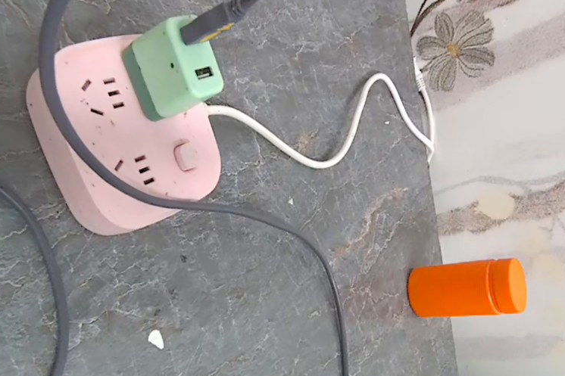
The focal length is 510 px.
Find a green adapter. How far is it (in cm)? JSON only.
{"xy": [176, 79], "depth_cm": 26.3}
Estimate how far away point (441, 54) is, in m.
0.714
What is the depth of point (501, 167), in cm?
66.7
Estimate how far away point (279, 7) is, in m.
0.451
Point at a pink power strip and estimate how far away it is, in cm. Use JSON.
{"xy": [161, 155], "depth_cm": 29.6}
